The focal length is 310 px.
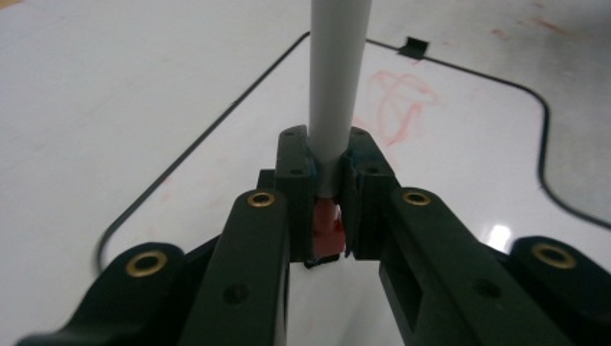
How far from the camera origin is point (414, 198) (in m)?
0.077

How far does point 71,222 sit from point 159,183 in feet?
0.130

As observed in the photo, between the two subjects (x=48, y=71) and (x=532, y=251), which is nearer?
(x=532, y=251)

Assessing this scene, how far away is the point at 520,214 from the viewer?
0.141m

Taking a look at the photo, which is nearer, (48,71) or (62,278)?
(62,278)

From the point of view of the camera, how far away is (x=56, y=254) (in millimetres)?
129

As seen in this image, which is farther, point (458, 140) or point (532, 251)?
point (458, 140)

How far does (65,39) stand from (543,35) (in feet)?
1.159

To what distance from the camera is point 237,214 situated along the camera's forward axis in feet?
0.230

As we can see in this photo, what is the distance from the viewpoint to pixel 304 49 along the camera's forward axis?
21.5 cm

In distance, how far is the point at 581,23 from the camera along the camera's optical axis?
0.812ft

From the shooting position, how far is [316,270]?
124 mm

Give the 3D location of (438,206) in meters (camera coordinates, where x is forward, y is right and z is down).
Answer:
(0.072, 0.031, 0.008)

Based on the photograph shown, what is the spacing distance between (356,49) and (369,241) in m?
0.048

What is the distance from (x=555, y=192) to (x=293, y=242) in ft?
0.465

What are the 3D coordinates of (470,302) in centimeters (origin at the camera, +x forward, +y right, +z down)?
(4.7, 2.5, 2.0)

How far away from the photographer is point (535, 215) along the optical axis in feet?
0.461

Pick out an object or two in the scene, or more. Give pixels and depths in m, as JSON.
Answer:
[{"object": "grey marker", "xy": [336, 80], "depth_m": 0.074}]
